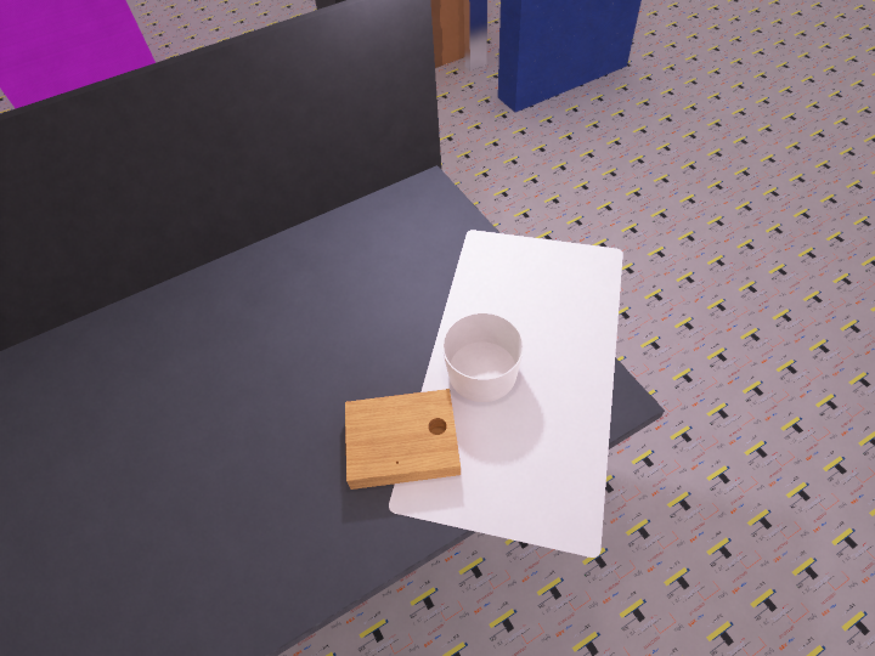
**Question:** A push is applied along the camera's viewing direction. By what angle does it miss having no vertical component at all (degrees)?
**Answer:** 54 degrees

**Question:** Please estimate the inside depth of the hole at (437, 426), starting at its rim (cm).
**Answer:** 3.4 cm

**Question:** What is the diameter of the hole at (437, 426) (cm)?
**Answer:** 3.1 cm

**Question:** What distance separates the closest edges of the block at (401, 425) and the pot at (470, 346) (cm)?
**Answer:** 1.5 cm

